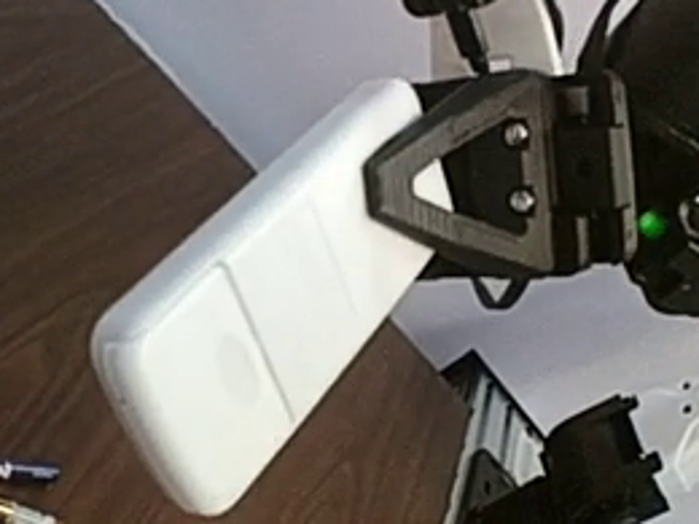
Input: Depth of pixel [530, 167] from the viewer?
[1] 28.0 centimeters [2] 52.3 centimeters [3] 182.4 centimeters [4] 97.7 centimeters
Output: [1]
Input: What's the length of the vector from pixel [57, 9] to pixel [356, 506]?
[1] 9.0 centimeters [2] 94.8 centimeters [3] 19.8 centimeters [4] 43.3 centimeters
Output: [4]
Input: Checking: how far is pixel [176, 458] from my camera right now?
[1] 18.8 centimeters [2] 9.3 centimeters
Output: [1]
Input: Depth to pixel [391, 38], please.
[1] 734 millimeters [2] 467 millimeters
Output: [1]
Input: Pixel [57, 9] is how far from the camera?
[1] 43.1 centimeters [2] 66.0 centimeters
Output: [2]
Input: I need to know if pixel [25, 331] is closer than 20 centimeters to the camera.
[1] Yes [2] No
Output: [2]
